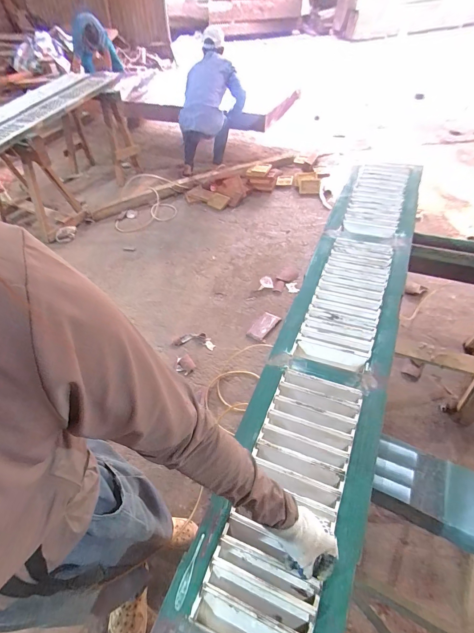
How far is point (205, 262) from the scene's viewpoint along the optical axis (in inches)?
90.13

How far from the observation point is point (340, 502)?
1.753 feet

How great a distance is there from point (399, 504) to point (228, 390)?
101.0 centimetres

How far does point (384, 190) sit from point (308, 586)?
1362 millimetres

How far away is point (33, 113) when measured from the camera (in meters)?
2.267

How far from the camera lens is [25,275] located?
15.6 cm

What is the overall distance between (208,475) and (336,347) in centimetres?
54.1

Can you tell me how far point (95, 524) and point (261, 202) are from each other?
2.761 metres

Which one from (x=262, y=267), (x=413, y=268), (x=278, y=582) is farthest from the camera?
(x=262, y=267)

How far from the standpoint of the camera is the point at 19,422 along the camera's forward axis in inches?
6.92

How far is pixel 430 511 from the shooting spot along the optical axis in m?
0.555

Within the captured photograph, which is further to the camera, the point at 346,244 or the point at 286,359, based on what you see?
the point at 346,244

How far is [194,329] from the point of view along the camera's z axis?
181.3cm

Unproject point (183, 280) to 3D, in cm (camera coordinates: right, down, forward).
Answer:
(-38.7, -20.5, 219.7)

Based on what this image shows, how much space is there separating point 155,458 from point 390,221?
116.7cm

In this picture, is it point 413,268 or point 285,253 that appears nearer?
point 413,268

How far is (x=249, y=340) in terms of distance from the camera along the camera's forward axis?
1.760 m

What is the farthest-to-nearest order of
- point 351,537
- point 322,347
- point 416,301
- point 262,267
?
point 262,267 > point 416,301 > point 322,347 > point 351,537

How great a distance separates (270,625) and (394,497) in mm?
334

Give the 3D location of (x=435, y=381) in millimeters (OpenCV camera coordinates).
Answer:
(930, 344, 1535)

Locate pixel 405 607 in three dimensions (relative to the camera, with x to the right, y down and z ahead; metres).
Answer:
(0.381, 0.659, 0.612)

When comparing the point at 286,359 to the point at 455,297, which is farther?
the point at 455,297

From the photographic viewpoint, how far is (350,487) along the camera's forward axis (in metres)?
0.563
